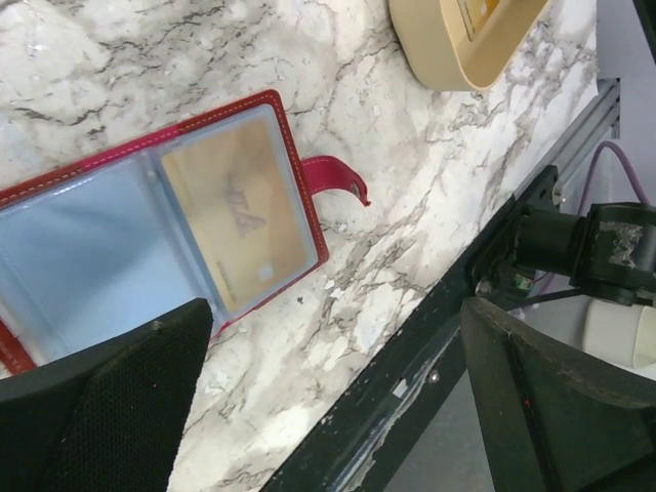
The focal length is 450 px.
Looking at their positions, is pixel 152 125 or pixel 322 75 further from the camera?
pixel 322 75

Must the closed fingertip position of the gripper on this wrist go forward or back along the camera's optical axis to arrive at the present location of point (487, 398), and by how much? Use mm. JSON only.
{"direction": "back", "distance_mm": 30}

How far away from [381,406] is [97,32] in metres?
0.31

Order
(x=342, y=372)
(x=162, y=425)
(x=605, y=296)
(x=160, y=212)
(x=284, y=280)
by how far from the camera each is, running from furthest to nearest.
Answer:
(x=605, y=296) → (x=342, y=372) → (x=284, y=280) → (x=160, y=212) → (x=162, y=425)

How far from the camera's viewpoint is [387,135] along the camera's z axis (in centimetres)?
30.2

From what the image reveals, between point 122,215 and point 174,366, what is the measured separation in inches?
3.57

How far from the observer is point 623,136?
621mm

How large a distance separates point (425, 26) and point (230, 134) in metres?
0.14

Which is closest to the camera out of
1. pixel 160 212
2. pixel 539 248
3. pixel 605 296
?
pixel 160 212

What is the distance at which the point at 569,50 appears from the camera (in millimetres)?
479

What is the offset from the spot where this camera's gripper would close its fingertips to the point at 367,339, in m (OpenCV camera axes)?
(0.027, 0.050, 0.182)

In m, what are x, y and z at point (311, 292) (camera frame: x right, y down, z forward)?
(-0.010, 0.029, 0.282)

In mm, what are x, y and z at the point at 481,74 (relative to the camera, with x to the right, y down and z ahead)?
(110, -123, 312)

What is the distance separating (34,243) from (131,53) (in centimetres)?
8.4

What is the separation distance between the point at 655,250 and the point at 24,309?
42.3 centimetres

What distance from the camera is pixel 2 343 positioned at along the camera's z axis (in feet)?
0.56

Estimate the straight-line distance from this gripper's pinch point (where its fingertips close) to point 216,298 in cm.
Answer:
9.4

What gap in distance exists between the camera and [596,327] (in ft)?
2.28

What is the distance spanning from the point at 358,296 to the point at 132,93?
189 mm

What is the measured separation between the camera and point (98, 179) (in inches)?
7.03

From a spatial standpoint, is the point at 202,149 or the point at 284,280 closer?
the point at 202,149

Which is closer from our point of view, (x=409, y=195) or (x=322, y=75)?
(x=322, y=75)

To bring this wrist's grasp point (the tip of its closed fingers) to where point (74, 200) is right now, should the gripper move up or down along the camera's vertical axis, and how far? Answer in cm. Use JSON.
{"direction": "up", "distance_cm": 3.8}

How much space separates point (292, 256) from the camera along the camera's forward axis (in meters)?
0.25

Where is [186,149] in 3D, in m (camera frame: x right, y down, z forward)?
(-0.062, -0.043, 0.200)

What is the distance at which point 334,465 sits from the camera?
334mm

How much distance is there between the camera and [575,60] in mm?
496
